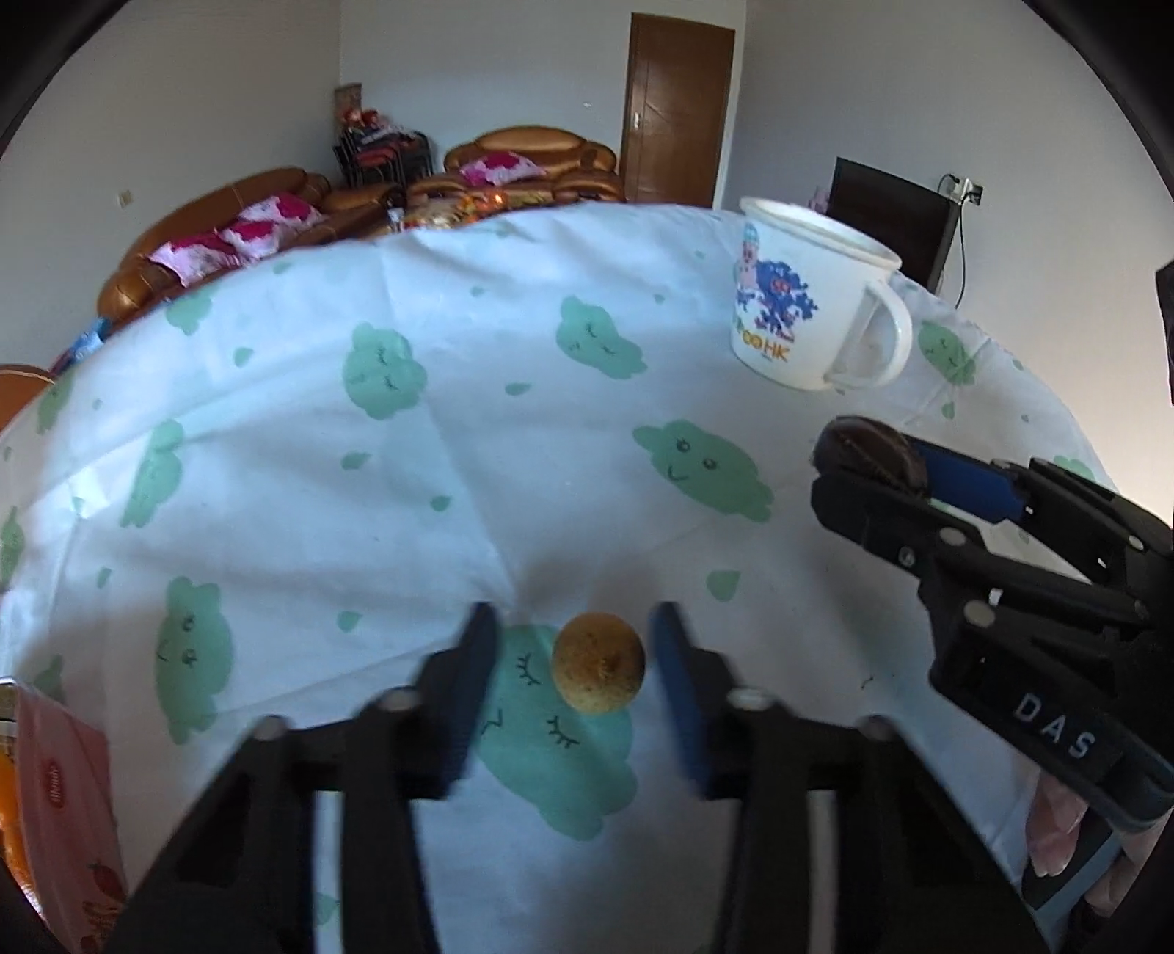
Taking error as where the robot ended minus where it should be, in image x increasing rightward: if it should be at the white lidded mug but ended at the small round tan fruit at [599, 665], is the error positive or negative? Negative
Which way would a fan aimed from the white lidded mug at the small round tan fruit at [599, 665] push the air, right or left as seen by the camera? Left
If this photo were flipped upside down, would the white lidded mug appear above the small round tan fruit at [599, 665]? No
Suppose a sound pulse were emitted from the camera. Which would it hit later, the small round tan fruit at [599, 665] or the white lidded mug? The white lidded mug
